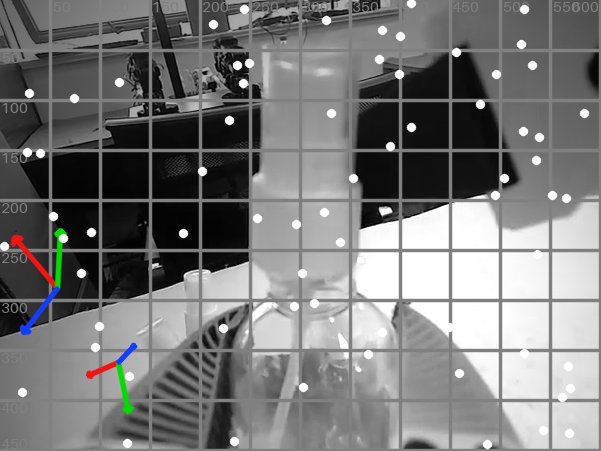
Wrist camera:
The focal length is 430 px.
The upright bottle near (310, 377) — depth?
I'd say 12.0 centimetres.
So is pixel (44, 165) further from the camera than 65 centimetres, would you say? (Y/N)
Y
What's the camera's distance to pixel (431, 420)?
It's roughly 10.4 centimetres from the lens.
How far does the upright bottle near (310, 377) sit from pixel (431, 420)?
Best guess: 3.3 centimetres.
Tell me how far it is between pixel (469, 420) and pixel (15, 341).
I'd say 42.4 centimetres.
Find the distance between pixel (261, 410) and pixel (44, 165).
About 155.7 centimetres.
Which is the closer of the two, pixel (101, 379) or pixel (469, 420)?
I'd say pixel (469, 420).
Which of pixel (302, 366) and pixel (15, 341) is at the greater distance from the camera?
That would be pixel (15, 341).
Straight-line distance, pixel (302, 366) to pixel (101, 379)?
Close to 30.0 centimetres.
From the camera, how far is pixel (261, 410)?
Roughly 12.2 centimetres from the viewpoint.
